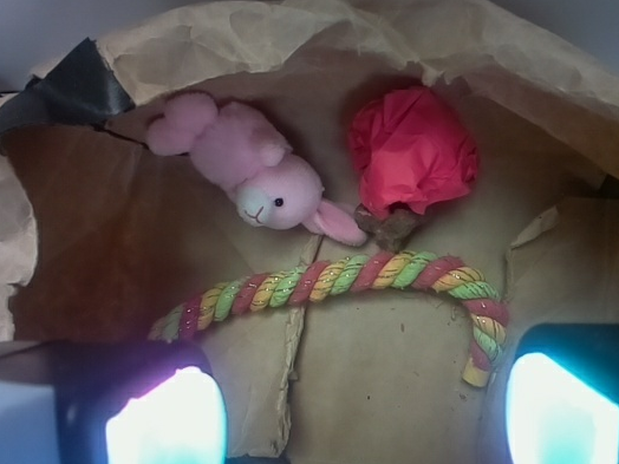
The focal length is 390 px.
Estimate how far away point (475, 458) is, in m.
0.193
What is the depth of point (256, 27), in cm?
10.1
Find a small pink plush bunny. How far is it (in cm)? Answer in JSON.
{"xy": [234, 145], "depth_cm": 16.7}
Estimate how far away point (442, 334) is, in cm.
20.6
